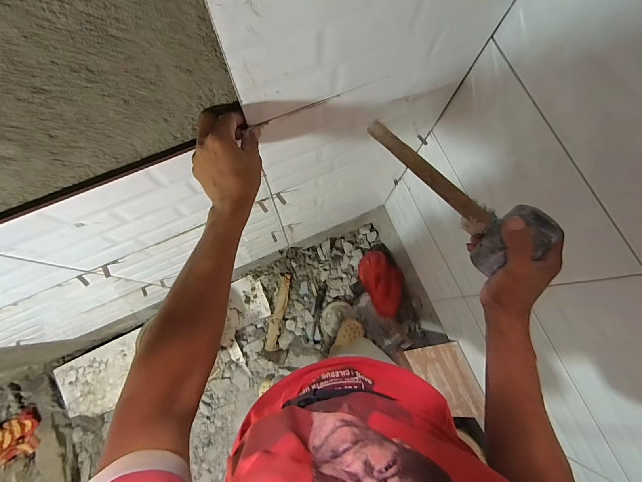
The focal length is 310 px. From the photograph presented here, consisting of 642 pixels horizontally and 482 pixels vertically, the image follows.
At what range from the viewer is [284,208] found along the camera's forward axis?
31.62 inches

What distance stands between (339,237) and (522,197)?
101.4cm

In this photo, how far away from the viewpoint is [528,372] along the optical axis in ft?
1.196

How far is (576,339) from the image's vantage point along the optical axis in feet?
1.859

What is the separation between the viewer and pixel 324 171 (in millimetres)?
681

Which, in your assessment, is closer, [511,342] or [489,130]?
[511,342]

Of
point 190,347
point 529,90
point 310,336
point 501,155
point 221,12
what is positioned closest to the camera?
point 221,12

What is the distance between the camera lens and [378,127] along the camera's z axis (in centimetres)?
49.8

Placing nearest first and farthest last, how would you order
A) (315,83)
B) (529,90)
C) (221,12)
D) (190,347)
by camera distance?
(221,12) → (190,347) → (315,83) → (529,90)

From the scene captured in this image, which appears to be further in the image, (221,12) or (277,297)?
(277,297)

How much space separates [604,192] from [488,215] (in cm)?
16.5

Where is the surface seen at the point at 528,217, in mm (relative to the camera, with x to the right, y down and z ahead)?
(238, -27, 355)

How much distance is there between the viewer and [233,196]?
372 millimetres

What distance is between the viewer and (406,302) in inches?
57.43

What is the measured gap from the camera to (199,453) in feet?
4.289

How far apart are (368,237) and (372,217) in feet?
0.339

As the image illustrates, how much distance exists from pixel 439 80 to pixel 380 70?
17.0 cm

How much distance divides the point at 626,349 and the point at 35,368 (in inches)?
72.51

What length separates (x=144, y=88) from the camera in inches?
13.17

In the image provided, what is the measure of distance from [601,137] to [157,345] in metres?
0.585

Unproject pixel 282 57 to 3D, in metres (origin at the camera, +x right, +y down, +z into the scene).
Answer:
(-0.043, -0.205, 0.349)

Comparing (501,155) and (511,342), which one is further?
(501,155)

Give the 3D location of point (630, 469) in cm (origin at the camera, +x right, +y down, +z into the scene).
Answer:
(56.0, 41.4, 56.2)
